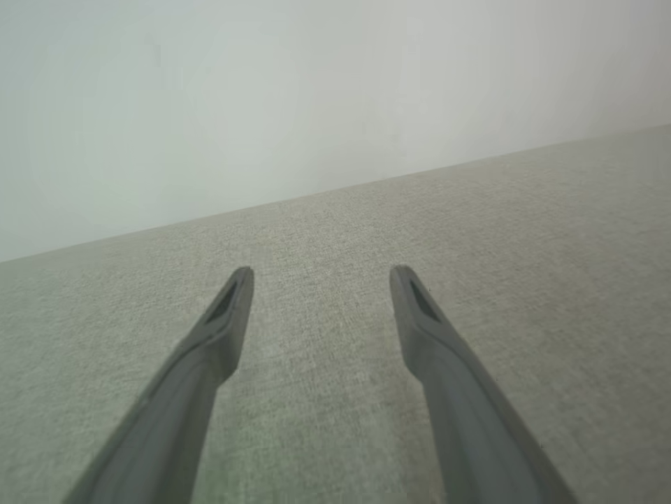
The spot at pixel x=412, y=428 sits 11.0 centimeters from the camera.
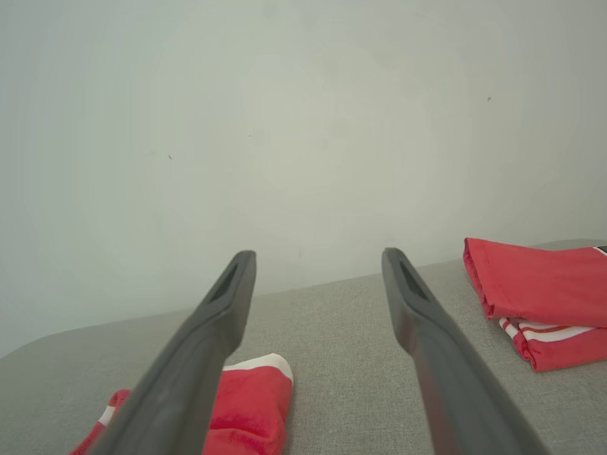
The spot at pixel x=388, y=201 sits 59.9 centimeters from the camera.
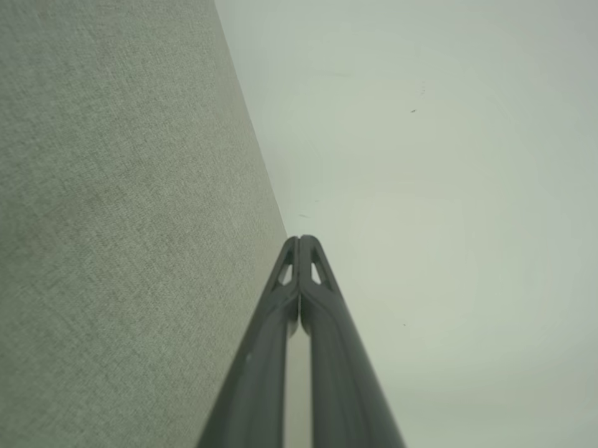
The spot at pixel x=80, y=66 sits 17.5 centimeters from the camera.
